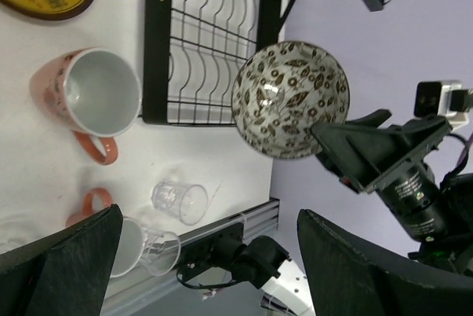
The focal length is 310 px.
### In the picture, would the dish rack at <203, 30> be moved right or left to get to the mug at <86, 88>?
left

### Is a 12 centimetres forward movement of the gripper going to overshoot the patterned bowl at <292, 86> with the fingertips? Answer yes or no.
no

### Does the patterned bowl at <292, 86> lie to the left of the claw here? Answer yes or no.
no

### Would a robot that picked up the dish rack at <203, 30> and carried it to the tan plate at <43, 2> need to move it farther from the camera or closer to the camera?
closer

### On which side of the tan plate at <43, 2> do the gripper's jaws appear in the photo, left or right?
right

### To get the patterned bowl at <292, 86> to the dish rack at <203, 30>, which way does it have to go in the frame: down or up?
up

### To get the mug onto the dish rack at <203, 30>, is the required image direction down or up?
up

